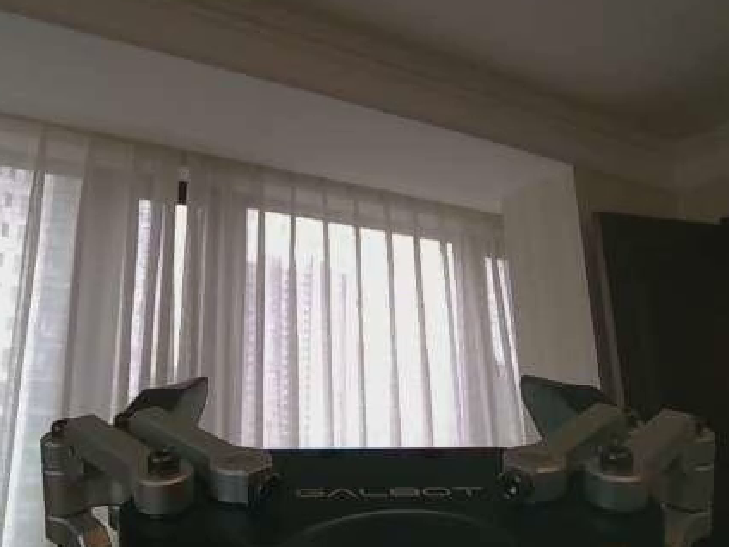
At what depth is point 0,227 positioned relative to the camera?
7.698 ft

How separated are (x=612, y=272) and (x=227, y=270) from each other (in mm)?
1510

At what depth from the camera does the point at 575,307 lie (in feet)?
8.767

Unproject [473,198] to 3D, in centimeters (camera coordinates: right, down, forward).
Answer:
(51.4, -35.3, 318.9)

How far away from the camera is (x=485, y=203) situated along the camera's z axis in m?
3.243

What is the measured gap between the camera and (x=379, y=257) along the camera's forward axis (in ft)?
10.686

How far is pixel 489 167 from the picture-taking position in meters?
2.765

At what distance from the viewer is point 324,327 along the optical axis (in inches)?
118.64

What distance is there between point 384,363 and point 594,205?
3.750 feet

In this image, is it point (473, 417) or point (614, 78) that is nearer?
point (614, 78)

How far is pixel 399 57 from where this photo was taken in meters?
2.300

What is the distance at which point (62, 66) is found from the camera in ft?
6.452

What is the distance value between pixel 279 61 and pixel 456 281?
1.741m

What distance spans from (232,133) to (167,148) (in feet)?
1.476

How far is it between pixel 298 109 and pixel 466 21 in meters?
0.621

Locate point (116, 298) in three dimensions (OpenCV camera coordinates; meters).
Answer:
(-0.933, 0.093, 2.527)

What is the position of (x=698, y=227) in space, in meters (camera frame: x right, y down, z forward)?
(1.334, -0.185, 2.749)

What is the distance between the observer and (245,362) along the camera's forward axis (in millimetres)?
2779

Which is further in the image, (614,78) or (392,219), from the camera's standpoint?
(392,219)

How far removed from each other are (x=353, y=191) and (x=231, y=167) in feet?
2.056

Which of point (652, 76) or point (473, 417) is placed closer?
point (652, 76)
